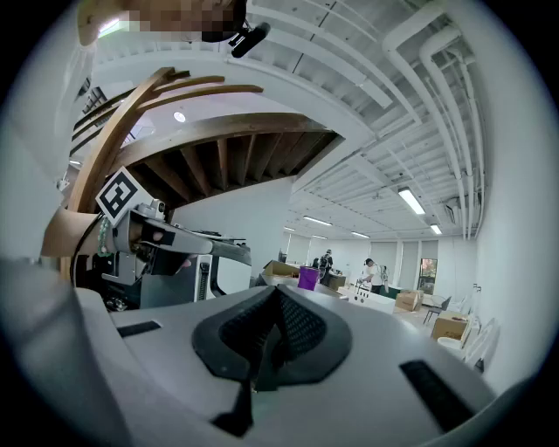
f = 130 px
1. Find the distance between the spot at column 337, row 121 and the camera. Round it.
Around 105 centimetres
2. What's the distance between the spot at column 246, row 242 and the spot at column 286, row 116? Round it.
Around 174 centimetres
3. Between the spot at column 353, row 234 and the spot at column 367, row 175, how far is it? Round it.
Around 384 centimetres
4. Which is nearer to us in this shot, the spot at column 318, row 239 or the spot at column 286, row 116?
The spot at column 286, row 116
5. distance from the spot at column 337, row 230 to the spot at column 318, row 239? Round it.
Around 119 centimetres
